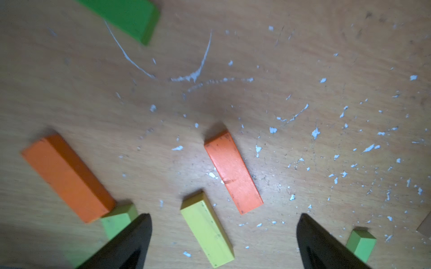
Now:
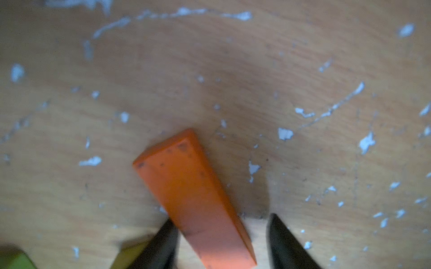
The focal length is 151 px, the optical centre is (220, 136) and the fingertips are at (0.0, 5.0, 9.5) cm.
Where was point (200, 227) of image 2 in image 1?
[233, 178]
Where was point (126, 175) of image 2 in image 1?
[194, 155]
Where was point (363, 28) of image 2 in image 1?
[303, 81]
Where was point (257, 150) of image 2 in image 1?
[259, 139]
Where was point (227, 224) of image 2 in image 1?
[247, 177]
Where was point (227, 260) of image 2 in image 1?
[247, 199]
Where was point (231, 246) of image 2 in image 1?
[249, 191]
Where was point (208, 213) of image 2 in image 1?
[237, 170]
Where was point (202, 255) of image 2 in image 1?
[234, 195]
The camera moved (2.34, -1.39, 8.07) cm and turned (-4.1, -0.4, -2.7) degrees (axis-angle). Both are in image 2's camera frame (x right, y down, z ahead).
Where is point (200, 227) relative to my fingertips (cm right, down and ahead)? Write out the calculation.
Match in image 1: (233, 178)
Lens distortion: small
With the camera's turn undone = (233, 178) rotated by (4.1, 0.4, 2.7) degrees = (232, 167)
Shift in y = 167 − 227 = -60 px
Pixels from centre = 167 − 136 = 31 px
Depth = (focal length × move down − pixels from centre × move ahead) / shift = (151 × (-1.39) − 31 × 8.07) / (-60) = (-209.89 − 250.17) / (-60) = -460.06 / (-60) = 7.7 cm
Right of the camera ≈ -1.0 cm
Down from the camera ≈ 4.3 cm
From the fingertips = (right, down, depth) − fingertips = (-1.0, 4.3, 7.7) − (0.0, 5.0, 9.5) = (-1.0, -0.7, -1.8) cm
Between the fingers? maybe
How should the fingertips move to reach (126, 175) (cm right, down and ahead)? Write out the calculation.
Match in image 1: (194, 155)
Lens distortion: small
With the camera's turn undone = (194, 155) rotated by (4.1, 0.4, 2.7) degrees = (195, 143)
Shift in x = 195 − 126 = 69 px
Pixels from centre = 195 − 220 = -25 px
Depth = (focal length × move right − pixels from centre × move ahead) / shift = (151 × 2.34 − (-25) × 8.07) / 69 = (353.34 − (-201.75)) / 69 = 555.09 / 69 = 8.0 cm
Right of the camera = (x − centre x) × depth / focal length = (126 − 220) × 8.0 / 151 = -5.0 cm
Down from the camera = (y − centre y) × depth / focal length = (175 − 136) × 8.0 / 151 = 2.1 cm
From the fingertips = (right, down, depth) − fingertips = (-5.0, 2.1, 8.0) − (0.0, 5.0, 9.5) = (-5.0, -2.9, -1.5) cm
Between the fingers? no
